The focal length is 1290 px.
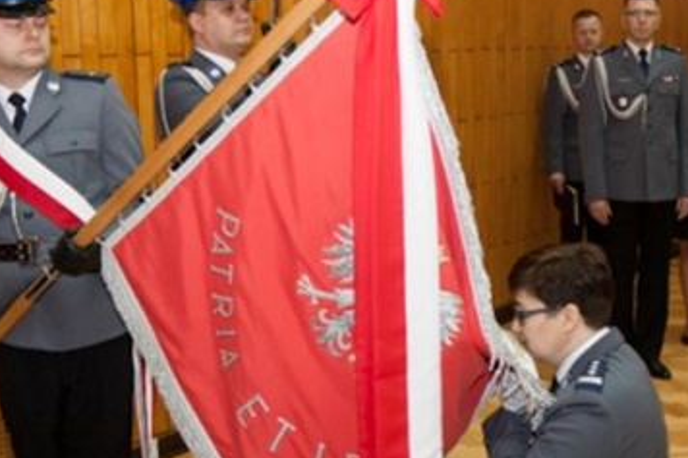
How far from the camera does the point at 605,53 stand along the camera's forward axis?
5996 millimetres

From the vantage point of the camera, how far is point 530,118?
7.47 metres

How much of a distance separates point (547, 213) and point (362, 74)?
5.55 metres

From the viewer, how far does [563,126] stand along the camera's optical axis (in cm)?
718

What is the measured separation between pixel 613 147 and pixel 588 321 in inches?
144

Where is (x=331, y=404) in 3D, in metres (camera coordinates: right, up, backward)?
(-0.02, -0.34, -2.50)

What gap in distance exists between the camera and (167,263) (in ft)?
8.95

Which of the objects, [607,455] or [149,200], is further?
[149,200]

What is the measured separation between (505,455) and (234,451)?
590mm

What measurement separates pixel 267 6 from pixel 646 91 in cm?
179

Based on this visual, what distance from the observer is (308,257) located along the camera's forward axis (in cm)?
251

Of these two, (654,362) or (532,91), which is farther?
(532,91)

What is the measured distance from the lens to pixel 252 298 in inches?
102

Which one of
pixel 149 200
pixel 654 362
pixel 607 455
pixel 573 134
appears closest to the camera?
pixel 607 455

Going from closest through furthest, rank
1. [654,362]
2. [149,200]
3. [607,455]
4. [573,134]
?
[607,455] → [149,200] → [654,362] → [573,134]

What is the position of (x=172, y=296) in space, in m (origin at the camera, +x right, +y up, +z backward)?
(-0.36, -0.14, -2.73)

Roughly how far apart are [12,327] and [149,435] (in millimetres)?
403

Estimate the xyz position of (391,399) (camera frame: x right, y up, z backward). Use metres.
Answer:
(0.08, -0.30, -2.28)

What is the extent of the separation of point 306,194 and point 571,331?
57cm

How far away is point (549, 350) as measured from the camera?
241 centimetres

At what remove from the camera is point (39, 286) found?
286cm

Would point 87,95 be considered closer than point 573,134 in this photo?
Yes

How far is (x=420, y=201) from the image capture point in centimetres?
228
